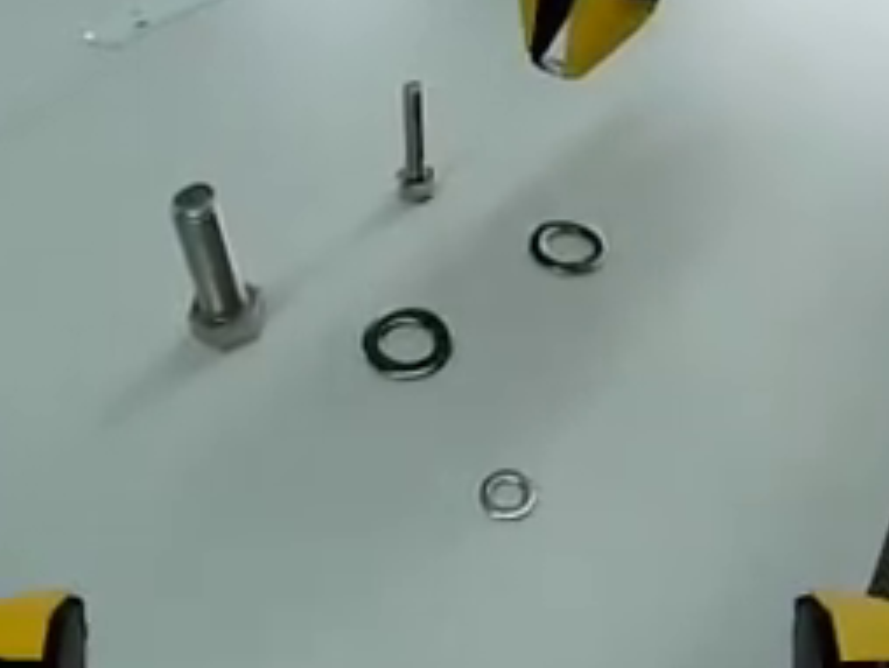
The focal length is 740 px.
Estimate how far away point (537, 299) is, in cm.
30.6
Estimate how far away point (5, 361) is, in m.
0.287
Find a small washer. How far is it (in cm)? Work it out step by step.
Pixel: (428, 358)
Opposite edges: (362, 344), (449, 344)
Size in pixels = 449 - 362 = 87 px
Real size: about 3.4 cm
Depth = focal length * real size / size in pixels = 740 * 3.4 / 87 = 28.9 cm
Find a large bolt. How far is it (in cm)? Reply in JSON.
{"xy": [225, 306], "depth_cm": 28.3}
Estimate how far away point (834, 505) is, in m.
0.228
